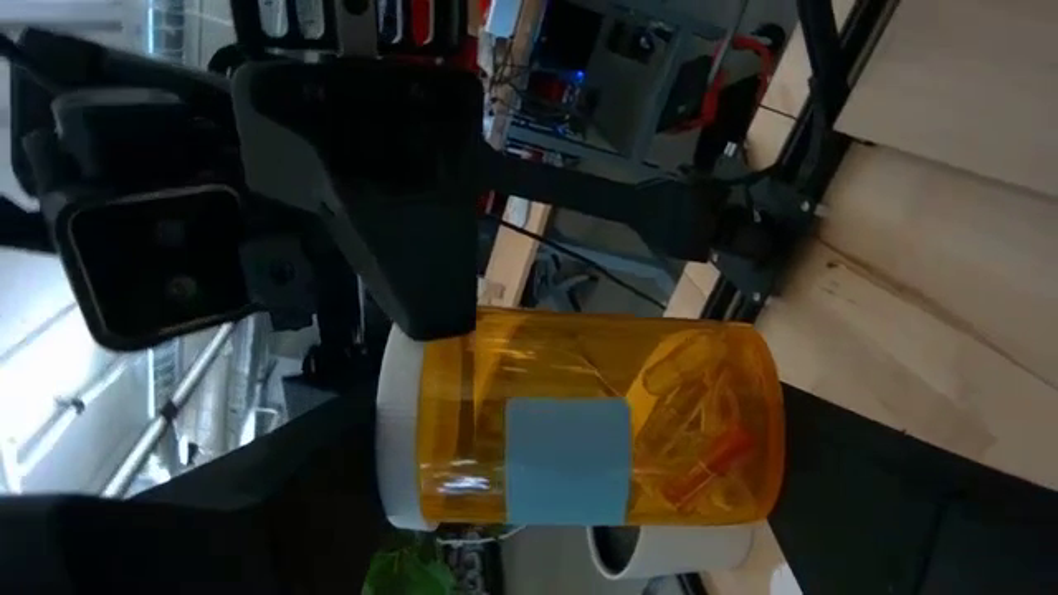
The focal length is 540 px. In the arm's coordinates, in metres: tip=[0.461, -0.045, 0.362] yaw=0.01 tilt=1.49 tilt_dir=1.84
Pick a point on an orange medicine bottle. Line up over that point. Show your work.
Orange medicine bottle: pixel (579, 432)
Spot straight below the gripper: right of the image
Gap right in the image ≈ 0.011 m (as if seen from straight overhead; perspective puts the point's pixel left of the landing spot)
Gap up in the image ≈ -0.020 m
Image right, in the arm's axes = (cos(yaw), sin(yaw)) = (cos(0.01), sin(0.01)) = (1.000, 0.010)
Image up, in the arm's axes = (-sin(yaw), cos(yaw)) = (-0.010, 1.000)
Move = gap right × image right + gap up × image up = 0.011 × (1.000, 0.010) + (-0.020) × (-0.010, 1.000) = (0.011, -0.020) m
Target = tip + move = (0.461, -0.045) + (0.011, -0.020) = (0.472, -0.065) m
Distance to move = √(0.011² + (-0.020)²) = 0.023 m
Lined up already (within 0.02 m)? 0.023 ≥ 0.02, so no
